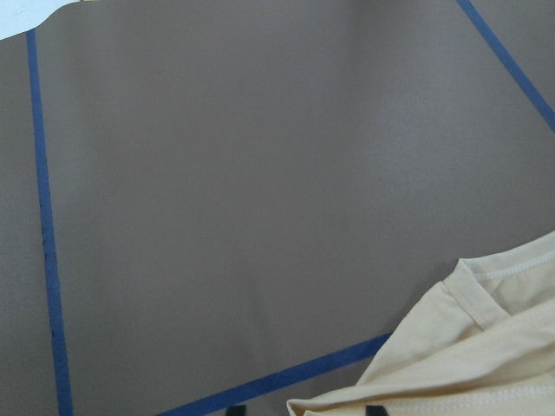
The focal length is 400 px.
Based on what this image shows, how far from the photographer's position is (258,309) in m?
0.281

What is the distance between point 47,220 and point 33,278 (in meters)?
0.048

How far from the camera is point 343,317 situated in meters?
0.272

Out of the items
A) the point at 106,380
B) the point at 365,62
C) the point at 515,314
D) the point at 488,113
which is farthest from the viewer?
the point at 365,62

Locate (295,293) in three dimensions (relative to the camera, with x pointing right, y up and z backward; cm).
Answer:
(1.2, -5.8, -28.2)

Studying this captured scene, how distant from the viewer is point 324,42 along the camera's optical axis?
1.189ft

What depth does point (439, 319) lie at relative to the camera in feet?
0.845

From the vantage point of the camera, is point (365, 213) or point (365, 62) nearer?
point (365, 213)

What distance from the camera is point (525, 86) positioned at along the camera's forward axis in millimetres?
320

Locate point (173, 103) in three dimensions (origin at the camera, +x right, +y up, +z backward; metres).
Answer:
(-0.092, 0.095, -0.358)

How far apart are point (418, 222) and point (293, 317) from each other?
0.368 ft

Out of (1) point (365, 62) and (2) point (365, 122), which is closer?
(2) point (365, 122)

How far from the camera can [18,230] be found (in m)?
0.331

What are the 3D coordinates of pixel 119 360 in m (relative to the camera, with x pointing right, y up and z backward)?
(-0.110, -0.105, -0.280)

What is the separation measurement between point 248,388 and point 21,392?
16.2 centimetres

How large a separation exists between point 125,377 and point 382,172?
9.29 inches

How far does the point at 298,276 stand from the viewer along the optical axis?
28.6cm

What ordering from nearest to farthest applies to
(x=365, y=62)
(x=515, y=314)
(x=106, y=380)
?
(x=515, y=314) < (x=106, y=380) < (x=365, y=62)

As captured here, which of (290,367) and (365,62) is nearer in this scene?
(290,367)

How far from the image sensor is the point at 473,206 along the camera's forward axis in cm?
28.9

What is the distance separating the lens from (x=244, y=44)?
37.4cm

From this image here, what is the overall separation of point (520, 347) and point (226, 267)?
19.8cm

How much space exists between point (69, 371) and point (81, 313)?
0.131ft
